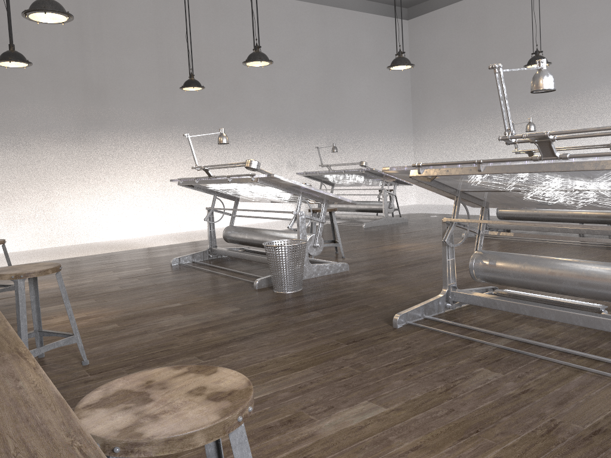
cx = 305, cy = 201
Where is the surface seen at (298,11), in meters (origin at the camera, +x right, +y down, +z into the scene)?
(-0.15, -3.82, 10.59)

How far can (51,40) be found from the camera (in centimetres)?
791

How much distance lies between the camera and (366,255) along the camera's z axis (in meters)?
5.56

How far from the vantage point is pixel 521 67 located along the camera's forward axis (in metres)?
10.3

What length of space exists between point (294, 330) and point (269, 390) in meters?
0.83

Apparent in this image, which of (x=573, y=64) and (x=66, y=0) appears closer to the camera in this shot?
(x=66, y=0)

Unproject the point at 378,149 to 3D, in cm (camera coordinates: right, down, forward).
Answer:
(165, -116, 1196)

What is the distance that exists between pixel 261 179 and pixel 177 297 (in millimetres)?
1133

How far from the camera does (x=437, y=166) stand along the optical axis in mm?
2801

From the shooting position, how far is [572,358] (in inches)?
93.7

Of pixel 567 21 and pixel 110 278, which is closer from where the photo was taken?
pixel 110 278

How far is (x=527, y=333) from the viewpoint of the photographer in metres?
2.77

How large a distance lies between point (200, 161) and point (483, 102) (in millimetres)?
5964

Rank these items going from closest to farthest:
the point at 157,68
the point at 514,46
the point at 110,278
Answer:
the point at 110,278 < the point at 157,68 < the point at 514,46

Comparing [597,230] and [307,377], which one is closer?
[307,377]

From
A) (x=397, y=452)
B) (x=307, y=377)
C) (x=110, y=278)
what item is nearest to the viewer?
(x=397, y=452)

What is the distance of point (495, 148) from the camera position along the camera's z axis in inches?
428

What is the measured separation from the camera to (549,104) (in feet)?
32.5

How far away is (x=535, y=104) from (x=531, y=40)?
1.21 metres

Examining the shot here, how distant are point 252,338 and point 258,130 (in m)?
7.47

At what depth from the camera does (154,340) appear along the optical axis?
9.88 ft

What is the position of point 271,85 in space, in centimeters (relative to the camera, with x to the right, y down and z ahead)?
(-66, -224, 1024)

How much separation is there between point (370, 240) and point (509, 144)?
14.4ft
